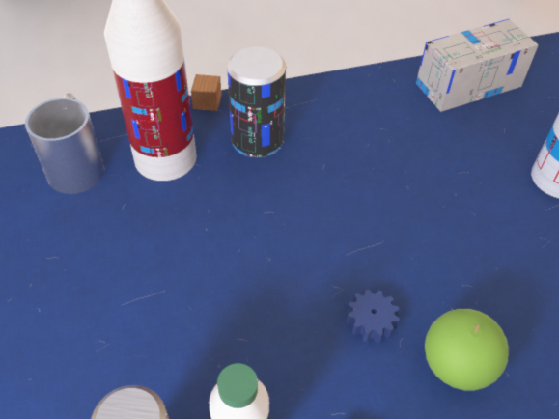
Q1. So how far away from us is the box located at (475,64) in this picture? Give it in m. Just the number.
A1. 0.793

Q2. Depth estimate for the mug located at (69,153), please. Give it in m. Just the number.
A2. 0.691

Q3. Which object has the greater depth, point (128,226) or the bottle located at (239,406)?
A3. point (128,226)

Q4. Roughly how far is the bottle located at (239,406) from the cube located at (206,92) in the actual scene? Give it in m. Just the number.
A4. 0.456

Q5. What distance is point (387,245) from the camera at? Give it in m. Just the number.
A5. 0.700

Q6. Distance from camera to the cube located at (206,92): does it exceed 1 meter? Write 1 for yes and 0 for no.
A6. 0

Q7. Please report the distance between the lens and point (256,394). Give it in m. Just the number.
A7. 0.472

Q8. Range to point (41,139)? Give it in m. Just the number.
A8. 0.672

